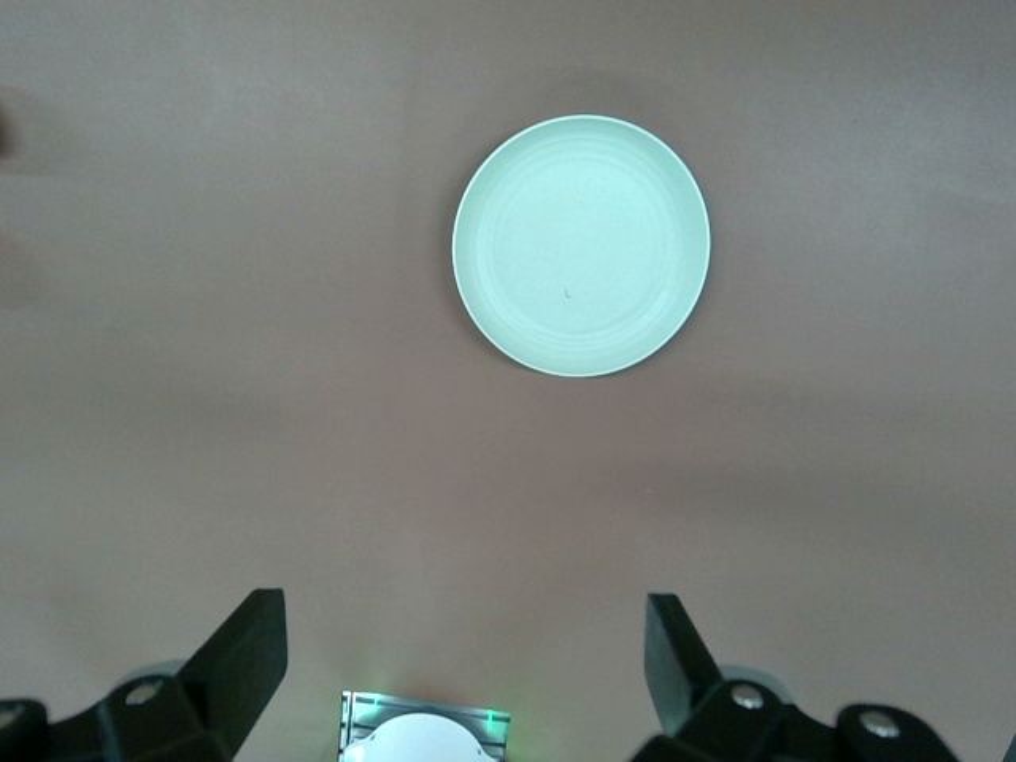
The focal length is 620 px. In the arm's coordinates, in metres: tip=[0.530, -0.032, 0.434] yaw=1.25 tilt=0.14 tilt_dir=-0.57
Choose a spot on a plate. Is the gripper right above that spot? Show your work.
Plate: at (580, 238)
Spot straight below the gripper: (510, 336)
Error right in the picture ≈ 0.063 m
Error up in the picture ≈ 0.087 m
Picture right, in the arm's axes = (cos(yaw), sin(yaw)) = (cos(1.25), sin(1.25)) = (0.315, 0.949)
Picture up, in the arm's axes = (-sin(yaw), cos(yaw)) = (-0.949, 0.315)
Move = error right × picture right + error up × picture up = 0.063 × (0.315, 0.949) + 0.087 × (-0.949, 0.315) = (-0.063, 0.087) m
Goal = tip + move = (0.530, -0.032) + (-0.063, 0.087) = (0.467, 0.055) m
Distance to move = √((-0.063)² + 0.087²) = 0.107 m
Lined up (within 0.02 m)? 0.107 ≥ 0.02, so no
